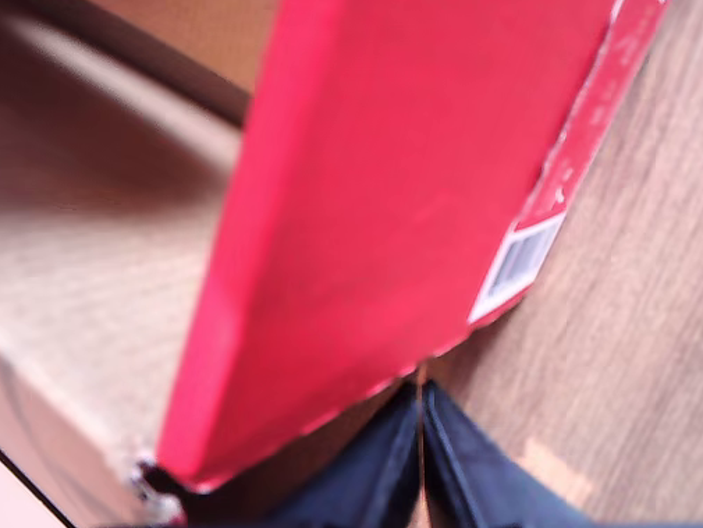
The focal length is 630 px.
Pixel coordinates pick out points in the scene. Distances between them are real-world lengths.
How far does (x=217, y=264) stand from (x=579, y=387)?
93 millimetres

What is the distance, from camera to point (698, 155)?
4.28 inches

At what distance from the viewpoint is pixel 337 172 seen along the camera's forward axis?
2.56 inches

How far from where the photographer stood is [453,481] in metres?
0.090

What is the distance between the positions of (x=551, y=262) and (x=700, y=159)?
0.111ft

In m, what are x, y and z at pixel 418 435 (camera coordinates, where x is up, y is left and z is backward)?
(-0.031, -0.012, -0.113)

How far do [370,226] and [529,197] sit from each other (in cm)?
4.4

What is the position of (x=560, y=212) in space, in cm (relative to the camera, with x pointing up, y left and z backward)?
(1.0, -4.2, -12.4)

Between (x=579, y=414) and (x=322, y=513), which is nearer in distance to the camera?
(x=322, y=513)

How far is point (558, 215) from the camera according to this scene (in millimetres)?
124

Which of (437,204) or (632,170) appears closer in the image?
(437,204)

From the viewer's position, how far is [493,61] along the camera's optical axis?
0.076 metres

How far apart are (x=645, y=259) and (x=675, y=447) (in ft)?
0.124

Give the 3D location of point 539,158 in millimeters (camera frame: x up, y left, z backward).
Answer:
(18, -31, -102)

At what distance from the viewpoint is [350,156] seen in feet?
0.213

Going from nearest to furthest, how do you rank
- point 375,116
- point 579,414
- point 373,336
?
point 375,116 < point 373,336 < point 579,414

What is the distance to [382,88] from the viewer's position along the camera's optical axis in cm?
6.3

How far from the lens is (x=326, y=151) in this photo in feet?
0.203

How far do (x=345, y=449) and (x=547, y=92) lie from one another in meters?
0.064

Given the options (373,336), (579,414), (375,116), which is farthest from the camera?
(579,414)

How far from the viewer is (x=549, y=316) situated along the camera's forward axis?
0.130 meters
